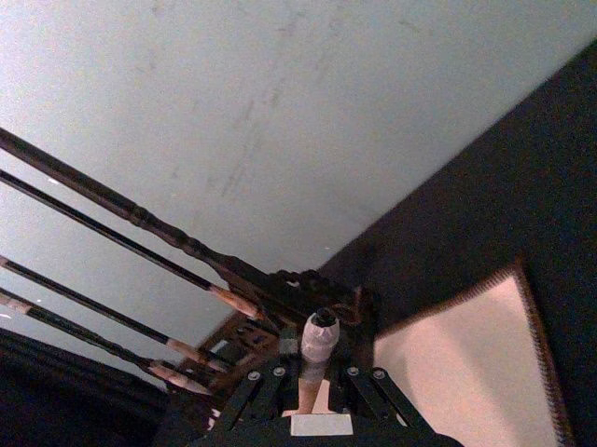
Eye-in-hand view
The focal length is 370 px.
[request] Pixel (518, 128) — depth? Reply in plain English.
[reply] The photo places pixel (518, 128) at a depth of 27.4 cm.
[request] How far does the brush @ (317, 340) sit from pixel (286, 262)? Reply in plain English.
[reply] In the real scene, pixel (286, 262) and the brush @ (317, 340) are separated by 37.0 cm, point to point.
